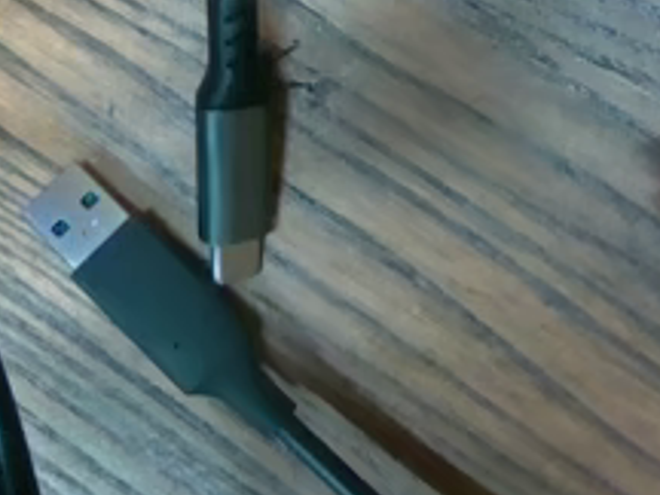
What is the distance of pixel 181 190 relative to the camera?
0.150m

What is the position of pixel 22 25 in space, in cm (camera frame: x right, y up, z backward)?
(-4.8, 3.5, -14.9)

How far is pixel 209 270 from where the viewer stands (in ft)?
0.492

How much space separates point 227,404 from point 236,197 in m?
0.035

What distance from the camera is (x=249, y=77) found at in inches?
5.24

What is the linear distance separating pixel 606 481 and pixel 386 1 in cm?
7.5

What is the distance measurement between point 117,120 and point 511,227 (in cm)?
6.0

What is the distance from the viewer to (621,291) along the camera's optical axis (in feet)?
0.485

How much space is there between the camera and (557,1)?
14.3 cm

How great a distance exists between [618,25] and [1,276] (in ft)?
0.323

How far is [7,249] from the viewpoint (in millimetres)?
154

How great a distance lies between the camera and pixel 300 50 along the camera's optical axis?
146 mm

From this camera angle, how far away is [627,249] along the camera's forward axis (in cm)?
14.7

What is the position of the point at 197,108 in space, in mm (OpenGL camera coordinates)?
(-18, 19, -135)

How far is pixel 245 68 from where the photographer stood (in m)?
0.133

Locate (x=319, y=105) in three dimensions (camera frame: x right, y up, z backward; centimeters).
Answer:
(-0.2, 2.1, -14.7)

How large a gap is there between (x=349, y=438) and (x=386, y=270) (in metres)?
0.026

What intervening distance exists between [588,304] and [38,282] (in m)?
0.082
